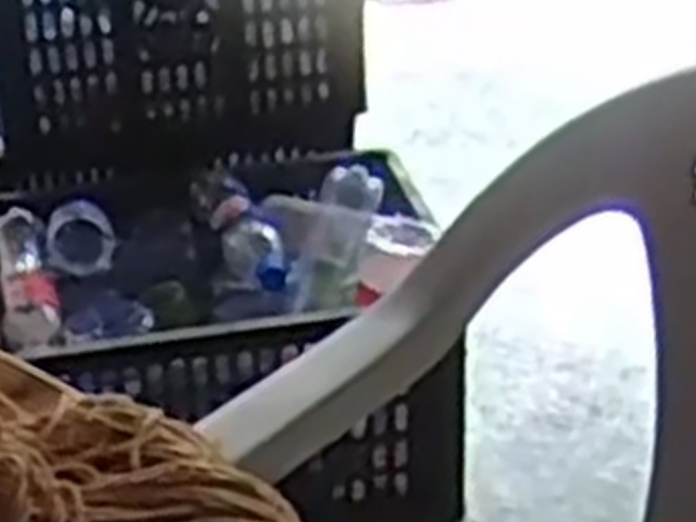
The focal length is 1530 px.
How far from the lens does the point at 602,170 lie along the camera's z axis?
0.924m

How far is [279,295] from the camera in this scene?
161.6 centimetres

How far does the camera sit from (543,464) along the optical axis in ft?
5.777

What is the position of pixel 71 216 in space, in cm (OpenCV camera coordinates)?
(-29.2, -4.7, 159.7)

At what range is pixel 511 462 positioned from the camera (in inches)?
69.29

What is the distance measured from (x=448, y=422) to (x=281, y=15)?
0.504 meters

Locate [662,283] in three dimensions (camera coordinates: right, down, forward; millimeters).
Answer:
(187, 13, 962)

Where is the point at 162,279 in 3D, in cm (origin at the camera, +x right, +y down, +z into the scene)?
(-21.1, 2.1, 172.6)

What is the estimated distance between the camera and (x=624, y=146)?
912mm

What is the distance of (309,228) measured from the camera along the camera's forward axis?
5.390ft

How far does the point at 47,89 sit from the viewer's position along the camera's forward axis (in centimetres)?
172.6

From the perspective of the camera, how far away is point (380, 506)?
165.2 cm

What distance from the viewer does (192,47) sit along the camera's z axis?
1725mm

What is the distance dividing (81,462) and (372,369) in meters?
0.386
